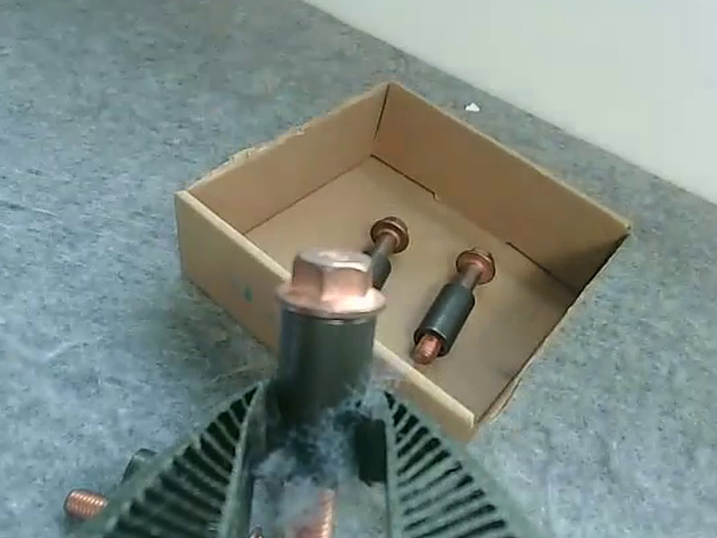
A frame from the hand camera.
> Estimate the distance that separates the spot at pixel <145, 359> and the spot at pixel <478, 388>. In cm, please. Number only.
14.7
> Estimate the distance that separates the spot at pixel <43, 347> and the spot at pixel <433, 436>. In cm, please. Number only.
20.5
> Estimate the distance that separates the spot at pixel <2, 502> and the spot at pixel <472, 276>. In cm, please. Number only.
22.0
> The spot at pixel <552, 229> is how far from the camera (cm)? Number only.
32.1
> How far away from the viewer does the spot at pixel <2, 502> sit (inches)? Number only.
8.2
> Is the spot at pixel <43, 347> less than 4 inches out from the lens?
nope
